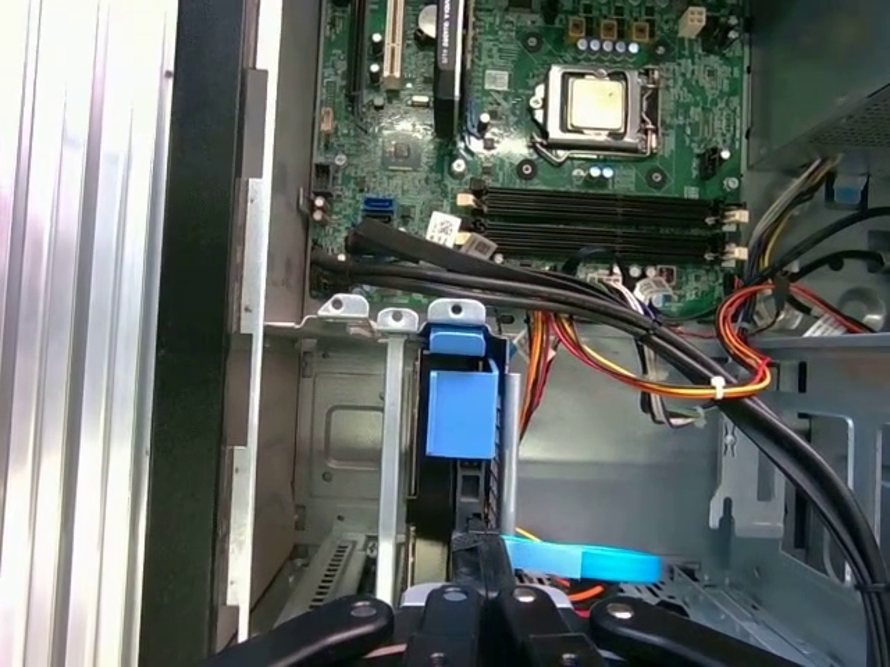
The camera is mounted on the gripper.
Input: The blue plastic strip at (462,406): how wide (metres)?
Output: 0.021
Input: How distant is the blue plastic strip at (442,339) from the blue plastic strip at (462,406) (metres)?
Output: 0.021
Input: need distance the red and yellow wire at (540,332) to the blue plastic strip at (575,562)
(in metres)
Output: 0.118
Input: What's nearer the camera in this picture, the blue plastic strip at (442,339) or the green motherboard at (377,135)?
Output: blue plastic strip
